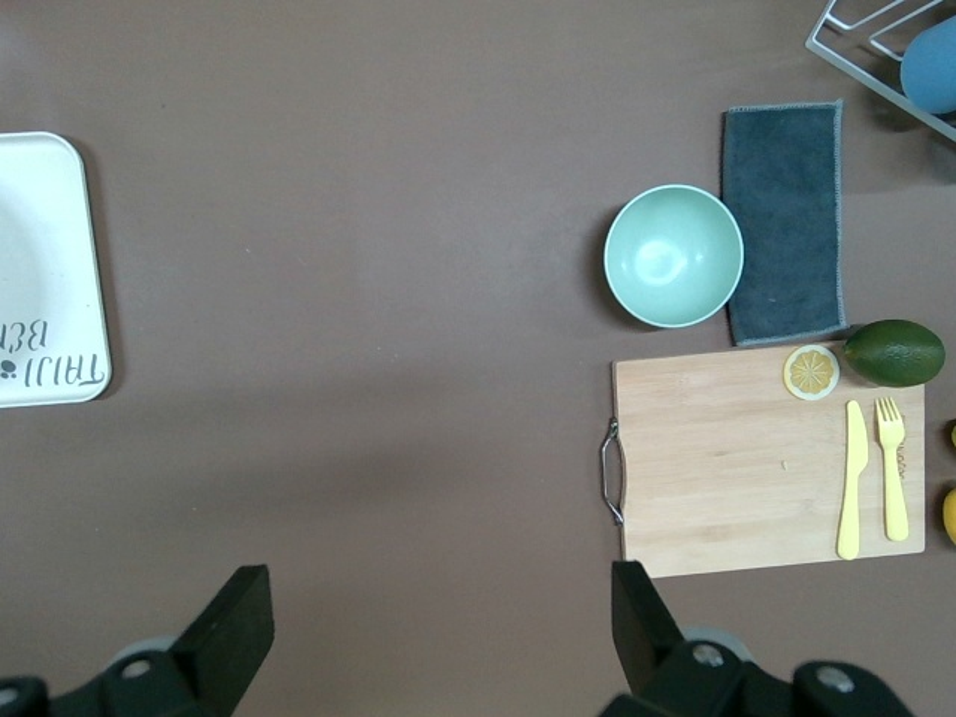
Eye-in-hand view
A card covers exactly one half of the image, right or left. Which half must it be if the green bowl at (675, 245) is hidden? Answer: right
Would the right arm have the shorter reach to the green bowl at (675, 245), if arms stood at the photo's left and right edges? Answer: yes
